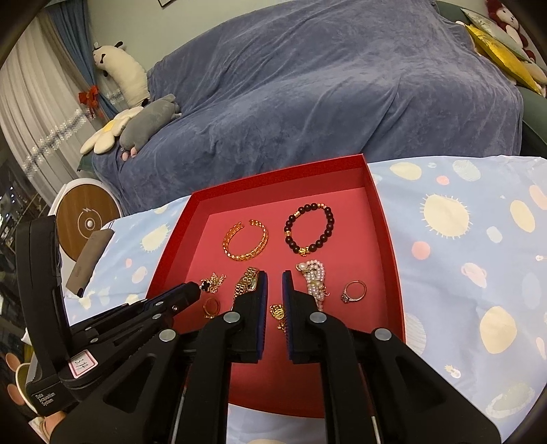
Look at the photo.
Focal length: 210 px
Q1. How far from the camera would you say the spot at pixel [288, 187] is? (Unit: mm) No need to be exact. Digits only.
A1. 264

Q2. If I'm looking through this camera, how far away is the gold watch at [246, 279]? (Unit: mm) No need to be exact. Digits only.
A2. 214

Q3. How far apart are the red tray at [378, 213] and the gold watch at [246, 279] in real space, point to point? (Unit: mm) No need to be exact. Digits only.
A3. 146

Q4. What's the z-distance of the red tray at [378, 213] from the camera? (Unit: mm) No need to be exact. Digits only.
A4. 171

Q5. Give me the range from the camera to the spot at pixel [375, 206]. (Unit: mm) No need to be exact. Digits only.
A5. 186

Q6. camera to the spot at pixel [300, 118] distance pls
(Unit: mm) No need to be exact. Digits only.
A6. 623

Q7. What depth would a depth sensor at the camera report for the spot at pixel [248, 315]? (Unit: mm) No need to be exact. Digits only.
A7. 86

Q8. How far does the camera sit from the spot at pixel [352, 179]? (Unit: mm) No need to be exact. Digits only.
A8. 239

